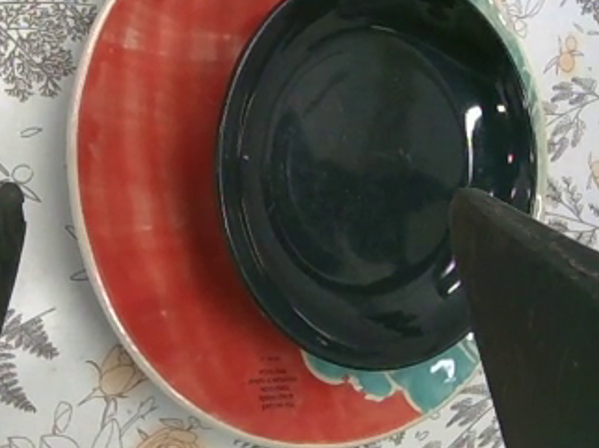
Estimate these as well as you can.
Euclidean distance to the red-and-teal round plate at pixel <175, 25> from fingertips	129 mm
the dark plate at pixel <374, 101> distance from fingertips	147 mm
